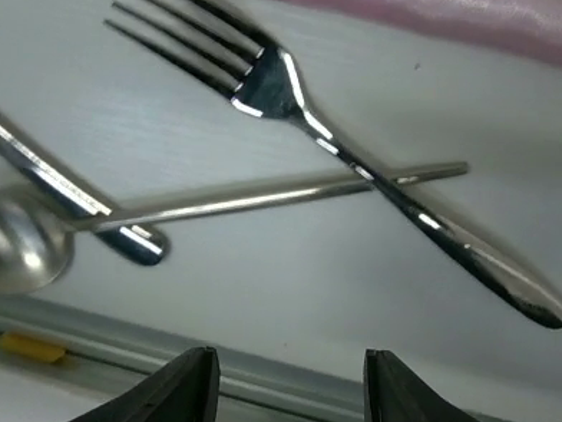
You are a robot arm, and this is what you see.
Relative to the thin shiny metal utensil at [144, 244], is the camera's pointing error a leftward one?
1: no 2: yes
1
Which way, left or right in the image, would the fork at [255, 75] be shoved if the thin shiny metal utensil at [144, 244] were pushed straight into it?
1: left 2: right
2
